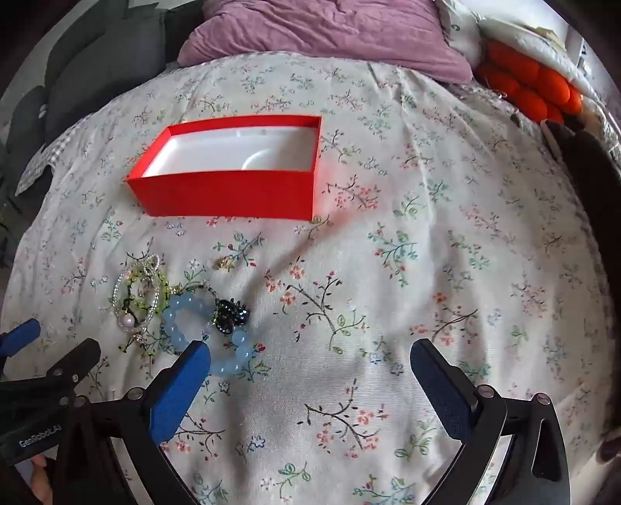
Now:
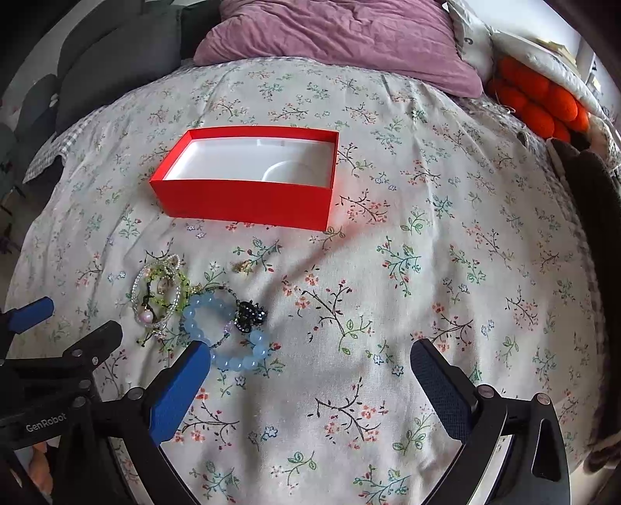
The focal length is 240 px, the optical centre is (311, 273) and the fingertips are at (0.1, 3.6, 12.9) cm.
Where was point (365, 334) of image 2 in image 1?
[358, 330]
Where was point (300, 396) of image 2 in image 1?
[288, 402]
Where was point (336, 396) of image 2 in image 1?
[328, 401]
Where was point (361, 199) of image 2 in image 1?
[349, 185]
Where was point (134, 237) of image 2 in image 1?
[115, 239]
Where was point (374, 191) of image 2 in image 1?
[363, 177]
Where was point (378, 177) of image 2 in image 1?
[367, 162]
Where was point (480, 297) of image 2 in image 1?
[484, 284]
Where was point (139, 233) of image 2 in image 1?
[120, 235]
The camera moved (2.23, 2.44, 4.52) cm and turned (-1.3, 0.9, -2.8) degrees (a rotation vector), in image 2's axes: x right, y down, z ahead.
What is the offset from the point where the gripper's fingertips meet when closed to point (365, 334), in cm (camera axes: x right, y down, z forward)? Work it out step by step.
Match in image 1: (358, 330)
Lens distortion: too large to triangulate
Estimated depth ≈ 18.3 cm
Right of the camera ≈ 4.2 cm
Down from the camera ≈ 4.9 cm
Offset = (right, down, depth) - fingertips = (4.2, 4.9, 18.3) - (0.1, 3.6, 12.9) = (4.1, 1.3, 5.4) cm
Is that point where the fingertips would close? no
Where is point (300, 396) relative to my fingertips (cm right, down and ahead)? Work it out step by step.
Match in image 1: (288, 402)
Lens distortion: too large to triangulate
Estimated depth ≈ 15.6 cm
Right of the camera ≈ -0.8 cm
Down from the camera ≈ 8.8 cm
Offset = (right, down, depth) - fingertips = (-0.8, 8.8, 15.6) - (0.1, 3.6, 12.9) = (-0.9, 5.2, 2.7) cm
Is that point where the fingertips would close? no
